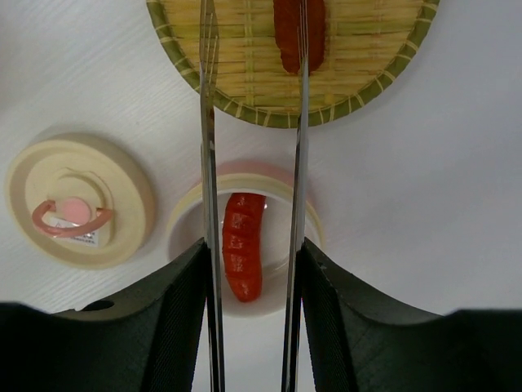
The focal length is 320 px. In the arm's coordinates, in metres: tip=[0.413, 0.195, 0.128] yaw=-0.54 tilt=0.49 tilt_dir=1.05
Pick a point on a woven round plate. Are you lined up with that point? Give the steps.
Woven round plate: at (373, 36)
Spot straight below the gripper: (255, 194)
Offset right in the image: about 0.075 m
Offset up in the image: about 0.095 m
Image right, in the arm's axes = (cos(yaw), sin(yaw)) = (cos(-0.54), sin(-0.54)) = (0.858, -0.514)
Image up, in the arm's axes = (-sin(yaw), cos(yaw)) = (0.514, 0.858)
Move = offset right * image right + offset up * image up = 0.075 * (0.858, -0.514) + 0.095 * (0.514, 0.858) = (0.113, 0.043) m
Target = tip + move = (0.413, 0.195) + (0.113, 0.043) = (0.526, 0.238) m
Length of the move = sqrt(0.113^2 + 0.043^2) = 0.121 m
Lined up (within 0.02 m)? 0.121 >= 0.02, so no
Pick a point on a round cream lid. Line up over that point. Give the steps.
Round cream lid: at (80, 198)
Spot straight below the gripper: (255, 194)
Offset right in the image: about -0.141 m
Offset up in the image: about -0.023 m
Image right, in the arm's axes = (cos(yaw), sin(yaw)) = (cos(-0.54), sin(-0.54)) = (0.858, -0.514)
Image up, in the arm's axes = (-sin(yaw), cos(yaw)) = (0.514, 0.858)
Move = offset right * image right + offset up * image up = -0.141 * (0.858, -0.514) + (-0.023) * (0.514, 0.858) = (-0.133, 0.053) m
Target = tip + move = (0.413, 0.195) + (-0.133, 0.053) = (0.280, 0.248) m
Length of the move = sqrt((-0.133)^2 + 0.053^2) = 0.143 m
Lined up before moving (within 0.02 m)? 0.143 >= 0.02, so no
